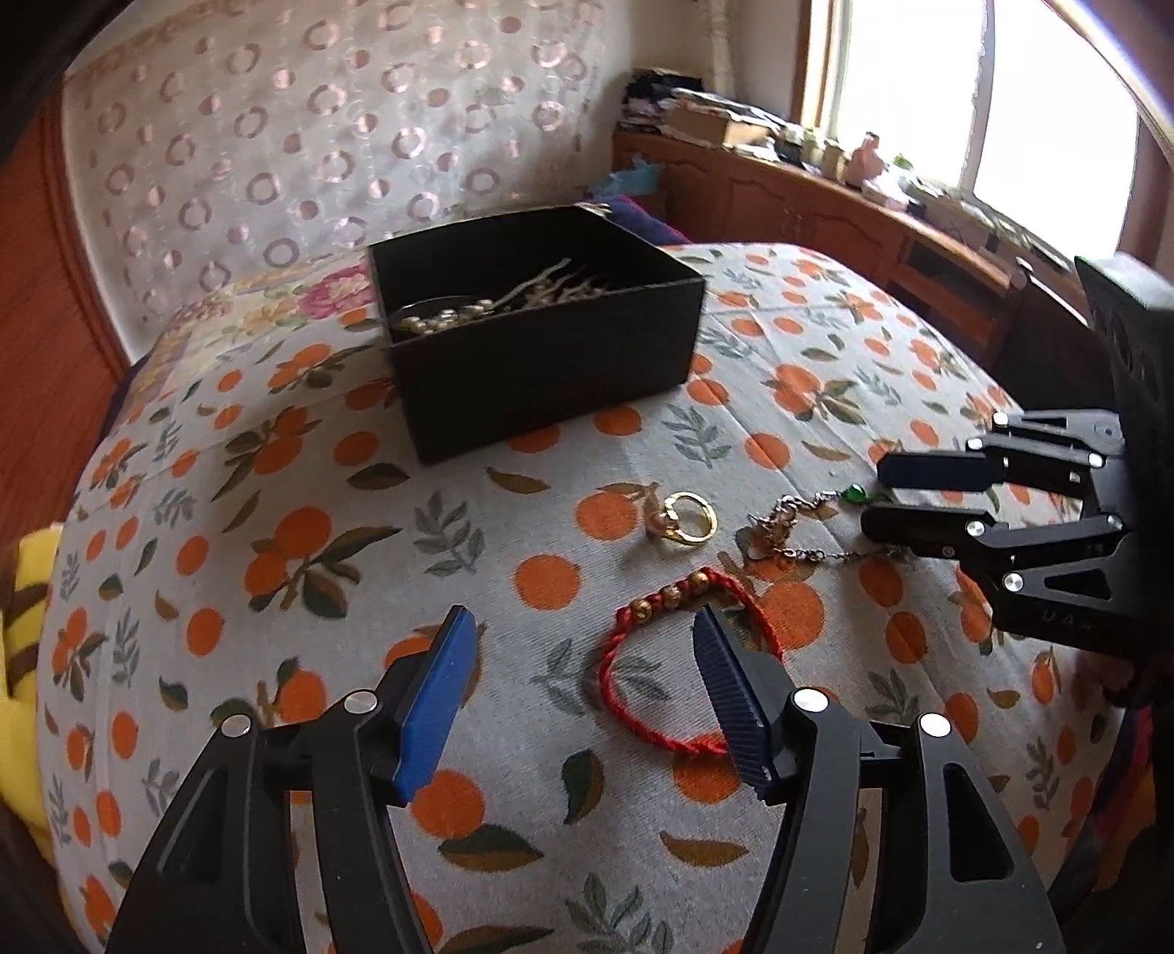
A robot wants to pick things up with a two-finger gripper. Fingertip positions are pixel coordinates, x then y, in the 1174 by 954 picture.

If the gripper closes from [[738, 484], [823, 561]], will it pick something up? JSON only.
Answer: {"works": true}

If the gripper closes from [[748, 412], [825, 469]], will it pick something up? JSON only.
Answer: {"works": false, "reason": "misses"}

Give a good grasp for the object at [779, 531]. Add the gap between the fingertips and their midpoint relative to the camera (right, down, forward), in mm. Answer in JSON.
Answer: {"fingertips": [[720, 480], [839, 570]], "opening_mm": 58, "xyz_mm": [72, 9, 156]}

